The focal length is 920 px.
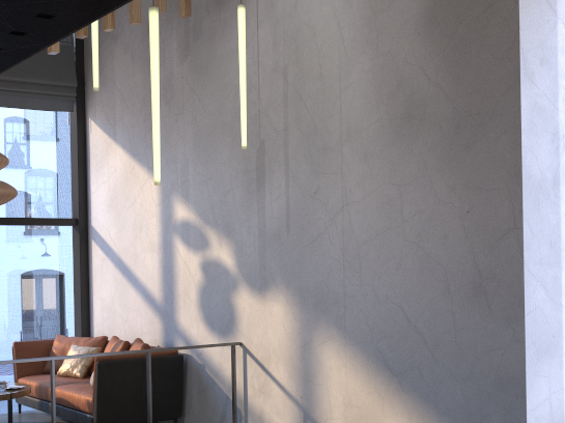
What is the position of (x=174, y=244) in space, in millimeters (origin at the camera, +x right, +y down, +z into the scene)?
(-993, 305, 8523)

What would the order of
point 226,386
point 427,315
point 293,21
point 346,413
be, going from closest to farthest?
point 427,315
point 346,413
point 293,21
point 226,386

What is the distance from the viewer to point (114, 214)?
962 centimetres

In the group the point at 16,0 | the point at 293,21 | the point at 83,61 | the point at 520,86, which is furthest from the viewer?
the point at 83,61

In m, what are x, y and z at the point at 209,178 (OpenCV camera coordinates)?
(-0.62, -0.28, 8.00)

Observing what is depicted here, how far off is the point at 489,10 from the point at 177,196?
3.92 meters

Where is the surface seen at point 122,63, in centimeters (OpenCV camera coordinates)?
(-161, -149, 948)

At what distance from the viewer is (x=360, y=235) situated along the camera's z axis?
6299 millimetres

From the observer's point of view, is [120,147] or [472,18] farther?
[120,147]

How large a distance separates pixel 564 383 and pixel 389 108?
209 cm

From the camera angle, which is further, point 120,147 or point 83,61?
point 83,61

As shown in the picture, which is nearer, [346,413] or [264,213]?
[346,413]

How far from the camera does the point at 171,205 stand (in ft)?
28.1

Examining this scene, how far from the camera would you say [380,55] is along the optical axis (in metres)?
6.16

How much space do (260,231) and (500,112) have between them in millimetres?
2599

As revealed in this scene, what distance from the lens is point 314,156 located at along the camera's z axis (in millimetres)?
6750

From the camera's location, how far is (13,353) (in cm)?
954

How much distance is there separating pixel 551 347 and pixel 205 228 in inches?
144

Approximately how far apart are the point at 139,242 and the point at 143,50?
1.86 meters

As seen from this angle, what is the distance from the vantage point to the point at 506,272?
520 cm

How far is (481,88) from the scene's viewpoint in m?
5.40

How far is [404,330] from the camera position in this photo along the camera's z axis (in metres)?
5.90

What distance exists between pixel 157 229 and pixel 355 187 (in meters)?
3.01
